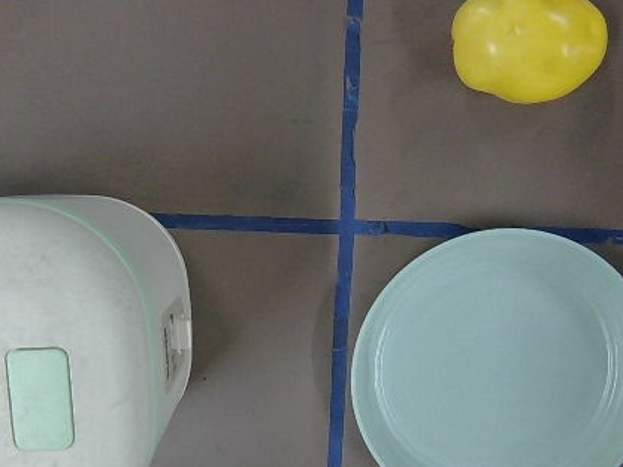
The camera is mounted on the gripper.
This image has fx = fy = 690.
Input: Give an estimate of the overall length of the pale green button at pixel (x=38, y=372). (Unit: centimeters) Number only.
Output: 4.4
